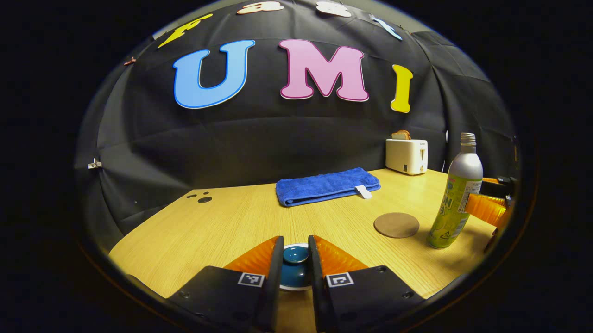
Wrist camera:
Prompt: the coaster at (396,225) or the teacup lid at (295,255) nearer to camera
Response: The teacup lid

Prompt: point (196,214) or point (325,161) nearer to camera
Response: Point (196,214)

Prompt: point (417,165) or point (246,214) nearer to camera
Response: Point (246,214)

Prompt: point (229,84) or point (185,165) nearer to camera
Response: Point (229,84)

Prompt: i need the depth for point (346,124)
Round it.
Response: About 0.55 metres

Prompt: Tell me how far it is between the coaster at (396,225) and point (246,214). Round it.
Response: About 0.33 metres

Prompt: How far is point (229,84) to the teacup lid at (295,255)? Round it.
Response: About 0.58 metres

